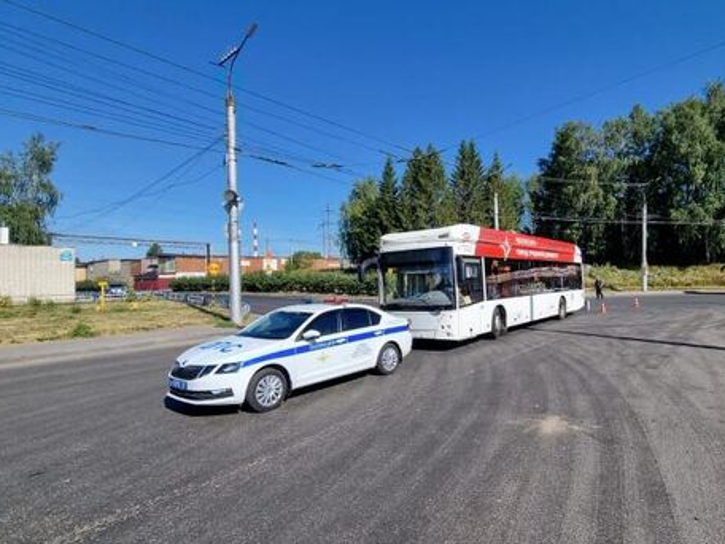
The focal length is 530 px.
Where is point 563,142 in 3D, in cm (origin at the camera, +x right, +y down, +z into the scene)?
(2292, -1475, 5834)

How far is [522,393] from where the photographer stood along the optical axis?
7.87m

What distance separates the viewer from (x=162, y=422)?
7.47 meters

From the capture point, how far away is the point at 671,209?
5207 centimetres

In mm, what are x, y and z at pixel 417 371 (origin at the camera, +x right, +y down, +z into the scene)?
(1075, 1915, 10143)

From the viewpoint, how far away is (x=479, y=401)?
753 cm

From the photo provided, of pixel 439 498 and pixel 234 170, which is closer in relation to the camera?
pixel 439 498

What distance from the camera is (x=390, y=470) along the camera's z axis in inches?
200

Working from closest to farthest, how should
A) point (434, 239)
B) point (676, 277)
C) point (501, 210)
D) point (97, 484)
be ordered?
point (97, 484), point (434, 239), point (676, 277), point (501, 210)

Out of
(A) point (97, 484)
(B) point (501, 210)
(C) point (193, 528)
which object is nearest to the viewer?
(C) point (193, 528)

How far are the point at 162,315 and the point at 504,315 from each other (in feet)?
56.2

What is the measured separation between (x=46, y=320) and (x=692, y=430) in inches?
1009

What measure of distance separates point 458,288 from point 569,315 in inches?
417

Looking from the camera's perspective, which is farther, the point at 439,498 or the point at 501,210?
the point at 501,210

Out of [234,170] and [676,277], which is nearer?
[234,170]

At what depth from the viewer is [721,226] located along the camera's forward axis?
4809cm

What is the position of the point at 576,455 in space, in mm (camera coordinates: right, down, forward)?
(2167, 1862, 5147)

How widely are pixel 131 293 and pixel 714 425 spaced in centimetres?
3929

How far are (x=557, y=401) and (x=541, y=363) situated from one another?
123 inches

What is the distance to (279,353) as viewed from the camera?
310 inches

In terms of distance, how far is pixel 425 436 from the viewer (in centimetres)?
604

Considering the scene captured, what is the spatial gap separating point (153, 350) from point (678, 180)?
177 feet

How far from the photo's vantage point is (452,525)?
12.8 feet
